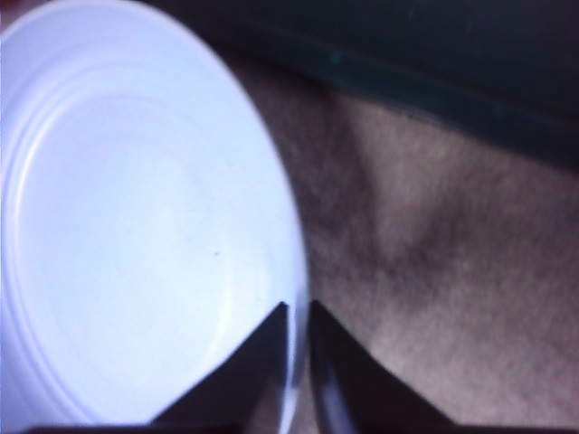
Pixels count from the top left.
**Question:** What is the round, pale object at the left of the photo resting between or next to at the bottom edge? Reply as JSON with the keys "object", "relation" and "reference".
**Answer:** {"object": "plate", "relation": "next to", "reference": "dark gripper fingers"}

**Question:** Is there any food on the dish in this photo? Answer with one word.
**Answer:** No

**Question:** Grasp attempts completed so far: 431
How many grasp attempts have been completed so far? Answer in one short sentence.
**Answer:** So far, 431 grasp attempts have been completed.

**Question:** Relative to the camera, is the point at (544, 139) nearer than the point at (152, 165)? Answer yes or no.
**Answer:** yes

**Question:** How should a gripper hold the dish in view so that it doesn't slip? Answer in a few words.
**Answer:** Pinch its rim firmly and gently.

